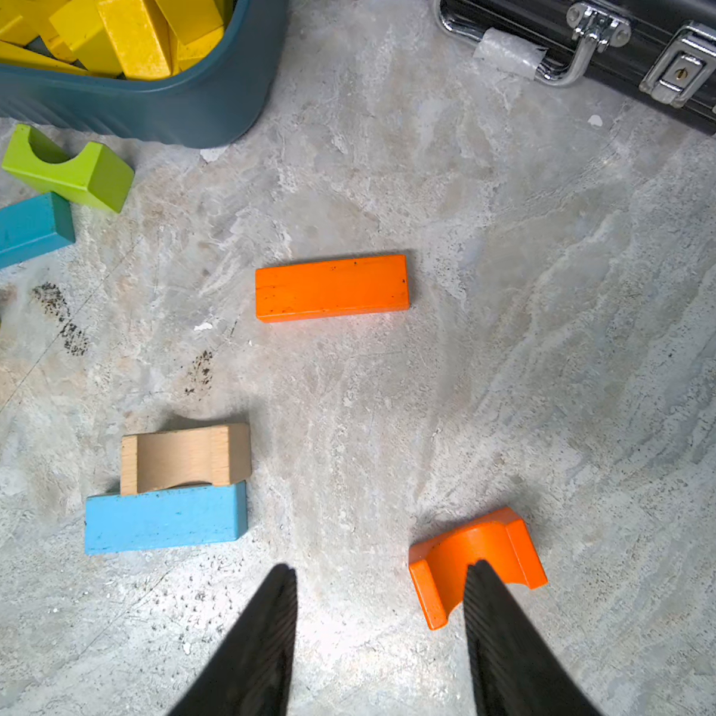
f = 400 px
How far across, left or right, is the orange arch block located at [493, 538] from the jaws in centimetres? Answer in a sentence. Relative to the jaws, the side-to-side position of the orange arch block located at [493, 538] is 6.4 centimeters to the right.
What translation, sideways and vertical only, points the jaws at the blue bar located at [20, 232] in centimetres? Answer in a sentence. Along its own axes, the gripper should go toward the blue bar located at [20, 232] by 21.9 centimeters to the left and 4.0 centimeters up.
What is the remaining forward travel for the fingers to reach the blue bar located at [20, 232] in centimetres? Answer in a sentence. Counting only the direction the gripper points, the blue bar located at [20, 232] is ahead of the jaw tips by 19.3 centimeters.
What's the along-axis gap between the gripper tips and the orange arch block located at [493, 538] in centimetres? Answer in a sentence. The along-axis distance from the fingertips to the orange arch block located at [493, 538] works out to 8.4 centimeters.
